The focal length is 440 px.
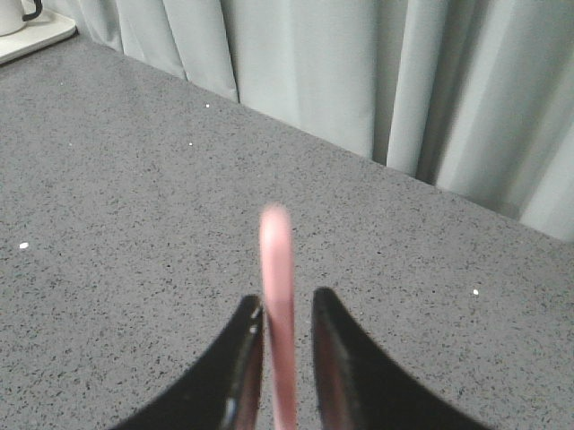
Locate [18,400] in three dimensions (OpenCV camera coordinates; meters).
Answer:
(-0.184, 0.136, 0.308)

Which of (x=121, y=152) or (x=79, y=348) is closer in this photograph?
(x=79, y=348)

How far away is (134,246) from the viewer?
40.7 cm

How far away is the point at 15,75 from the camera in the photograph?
63.6cm

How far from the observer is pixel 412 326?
34.6 centimetres

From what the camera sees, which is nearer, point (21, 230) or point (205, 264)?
point (205, 264)

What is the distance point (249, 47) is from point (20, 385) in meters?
0.404

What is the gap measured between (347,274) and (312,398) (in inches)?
4.33

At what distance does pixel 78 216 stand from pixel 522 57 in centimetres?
41.9

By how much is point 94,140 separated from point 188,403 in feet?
1.686

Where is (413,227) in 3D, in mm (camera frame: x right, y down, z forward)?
(122, 21, 421)

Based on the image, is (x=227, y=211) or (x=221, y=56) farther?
(x=221, y=56)

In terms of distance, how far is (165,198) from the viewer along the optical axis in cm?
45.3

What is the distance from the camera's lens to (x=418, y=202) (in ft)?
1.453

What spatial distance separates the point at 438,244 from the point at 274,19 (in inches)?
11.19

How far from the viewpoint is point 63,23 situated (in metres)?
0.726

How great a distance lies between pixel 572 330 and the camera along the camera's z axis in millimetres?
342

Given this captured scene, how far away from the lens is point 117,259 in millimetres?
396

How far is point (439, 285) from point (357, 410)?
334 mm

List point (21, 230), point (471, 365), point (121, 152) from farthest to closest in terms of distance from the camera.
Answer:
1. point (121, 152)
2. point (21, 230)
3. point (471, 365)

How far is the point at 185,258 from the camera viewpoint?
0.396 meters

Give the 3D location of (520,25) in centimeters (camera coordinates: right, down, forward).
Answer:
(17.9, -13.6, 33.8)

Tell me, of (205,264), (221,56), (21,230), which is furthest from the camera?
(221,56)
